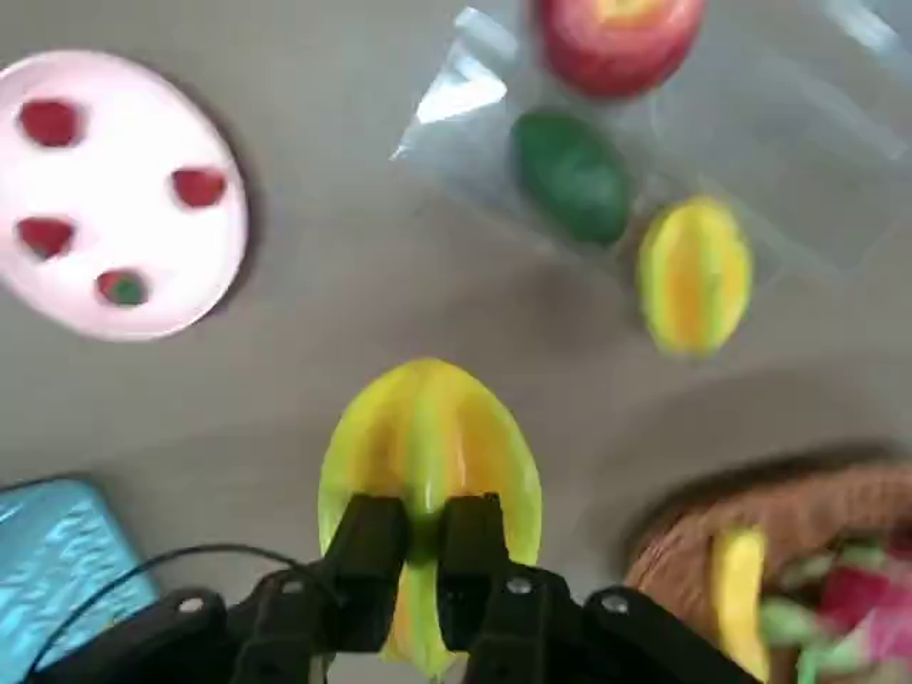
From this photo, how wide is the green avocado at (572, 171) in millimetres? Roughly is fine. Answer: Around 55 millimetres.
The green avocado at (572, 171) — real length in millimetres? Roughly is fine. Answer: Around 93 millimetres.
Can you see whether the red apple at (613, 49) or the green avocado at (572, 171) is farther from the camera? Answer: The green avocado.
